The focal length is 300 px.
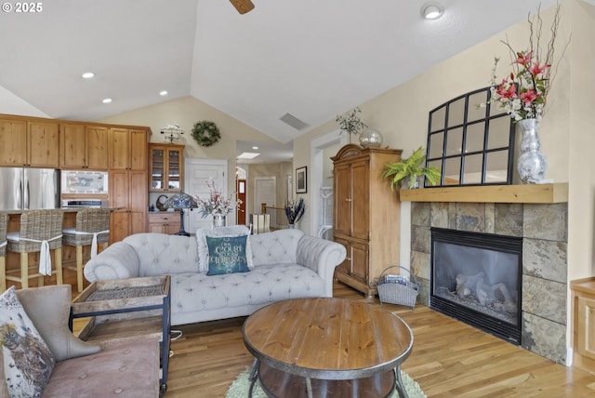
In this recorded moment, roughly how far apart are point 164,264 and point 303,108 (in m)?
3.76

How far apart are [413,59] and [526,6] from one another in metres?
1.12

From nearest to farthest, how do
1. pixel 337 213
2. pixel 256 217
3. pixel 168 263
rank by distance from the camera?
pixel 168 263
pixel 337 213
pixel 256 217

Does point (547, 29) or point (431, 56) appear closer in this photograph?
point (547, 29)

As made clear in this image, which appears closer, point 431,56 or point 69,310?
point 69,310

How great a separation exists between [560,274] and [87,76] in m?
5.92

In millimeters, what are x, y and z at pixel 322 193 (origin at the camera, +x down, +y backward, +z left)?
(-104, -6113, -503)

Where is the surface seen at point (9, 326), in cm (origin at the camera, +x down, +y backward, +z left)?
(51, -120, 115)

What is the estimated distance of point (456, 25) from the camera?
2.82 metres

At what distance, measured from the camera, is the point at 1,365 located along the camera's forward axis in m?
1.06

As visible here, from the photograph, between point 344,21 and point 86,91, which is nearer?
point 344,21

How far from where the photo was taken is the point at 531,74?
2273 mm

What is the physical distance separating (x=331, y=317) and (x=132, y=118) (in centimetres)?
635

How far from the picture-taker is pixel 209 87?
6.08 metres

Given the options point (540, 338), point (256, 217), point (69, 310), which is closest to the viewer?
point (69, 310)

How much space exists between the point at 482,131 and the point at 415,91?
1.10 meters

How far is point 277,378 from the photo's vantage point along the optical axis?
5.98 ft

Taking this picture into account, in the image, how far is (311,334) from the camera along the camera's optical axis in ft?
5.63

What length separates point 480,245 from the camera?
292cm

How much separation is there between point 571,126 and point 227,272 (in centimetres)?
313

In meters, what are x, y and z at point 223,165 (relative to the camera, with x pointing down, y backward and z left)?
(-0.79, -7.19, 1.77)

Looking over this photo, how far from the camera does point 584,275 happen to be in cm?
234

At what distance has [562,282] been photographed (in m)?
2.27
